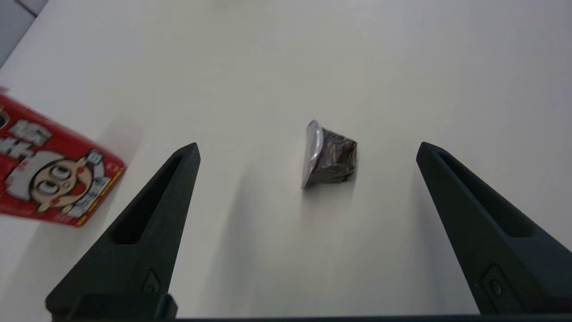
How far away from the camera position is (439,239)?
14.1cm

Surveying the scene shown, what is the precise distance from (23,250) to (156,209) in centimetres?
16.8

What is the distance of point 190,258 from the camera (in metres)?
0.161

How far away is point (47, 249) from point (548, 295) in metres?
0.239

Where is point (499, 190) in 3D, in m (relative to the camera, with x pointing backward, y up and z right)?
(-0.143, -0.015, 0.108)

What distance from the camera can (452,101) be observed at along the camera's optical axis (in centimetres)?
16.6

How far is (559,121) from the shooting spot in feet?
0.493

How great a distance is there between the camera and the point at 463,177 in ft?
0.316

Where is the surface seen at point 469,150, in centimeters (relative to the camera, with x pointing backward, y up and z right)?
(-15.4, 0.6, 9.9)

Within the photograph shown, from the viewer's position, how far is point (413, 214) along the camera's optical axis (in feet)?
0.483

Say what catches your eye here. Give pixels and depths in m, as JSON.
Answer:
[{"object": "table", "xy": [402, 67], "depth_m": 0.180}, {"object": "capsule", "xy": [329, 154], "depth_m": 0.147}, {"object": "red carton", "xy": [49, 174], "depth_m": 0.151}]

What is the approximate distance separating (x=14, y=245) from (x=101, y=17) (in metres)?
0.193

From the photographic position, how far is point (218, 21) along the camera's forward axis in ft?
0.739

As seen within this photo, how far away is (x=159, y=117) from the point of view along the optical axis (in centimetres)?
20.2

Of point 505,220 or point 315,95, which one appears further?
point 315,95

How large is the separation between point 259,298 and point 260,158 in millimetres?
77

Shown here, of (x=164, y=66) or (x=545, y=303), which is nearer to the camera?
(x=545, y=303)
